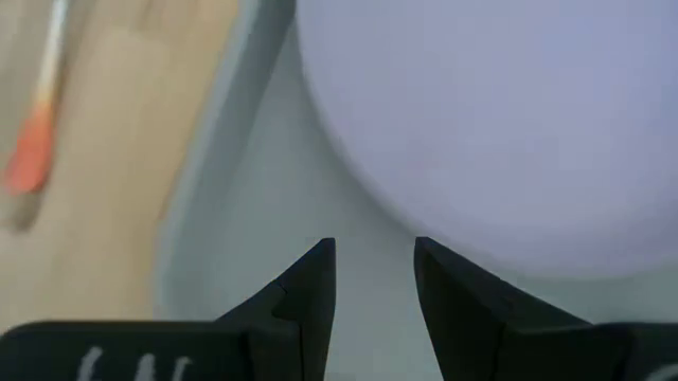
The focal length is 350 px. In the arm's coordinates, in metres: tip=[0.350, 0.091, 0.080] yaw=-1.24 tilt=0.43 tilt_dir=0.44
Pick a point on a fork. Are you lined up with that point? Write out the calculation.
Fork: at (32, 149)
Going straight down, the gripper lands at: (366, 237)
Gap right in the image ~ -0.196 m
Gap up in the image ~ 0.050 m
Image right, in the arm's axes = (cos(yaw), sin(yaw)) = (cos(-1.24), sin(-1.24)) = (0.325, -0.946)
Image up, in the arm's axes = (-sin(yaw), cos(yaw)) = (0.946, 0.325)
Move = gap right * image right + gap up * image up = -0.196 * (0.325, -0.946) + 0.050 * (0.946, 0.325) = (-0.016, 0.202) m
Target = tip + move = (0.350, 0.091) + (-0.016, 0.202) = (0.334, 0.293) m
Length of the move = sqrt((-0.016)**2 + 0.202**2) = 0.203 m
Lined up (within 0.02 m)? 0.203 >= 0.02, so no
